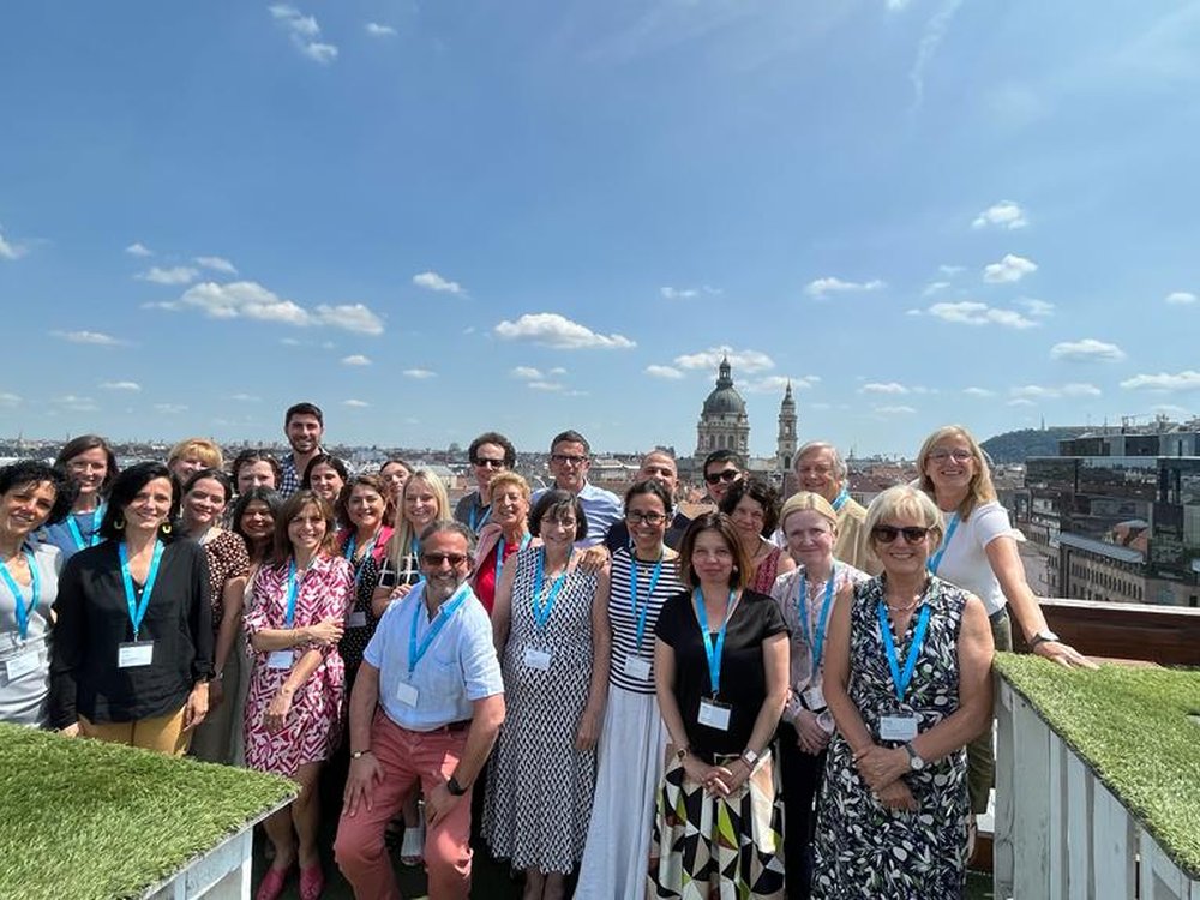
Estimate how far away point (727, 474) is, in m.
3.760
